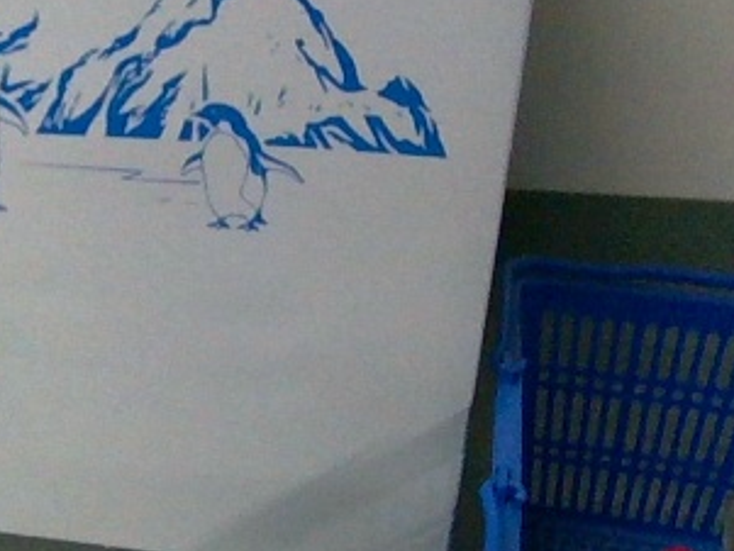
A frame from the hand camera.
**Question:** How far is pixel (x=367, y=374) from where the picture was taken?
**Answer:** About 67.1 cm.

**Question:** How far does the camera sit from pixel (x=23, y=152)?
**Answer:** About 59.9 cm.

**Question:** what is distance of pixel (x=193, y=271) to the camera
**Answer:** About 63.6 cm.

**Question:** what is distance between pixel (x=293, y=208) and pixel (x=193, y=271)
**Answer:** About 8.2 cm.

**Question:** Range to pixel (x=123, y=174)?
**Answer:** About 60.5 cm.

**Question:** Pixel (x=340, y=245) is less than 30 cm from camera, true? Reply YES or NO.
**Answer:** NO.

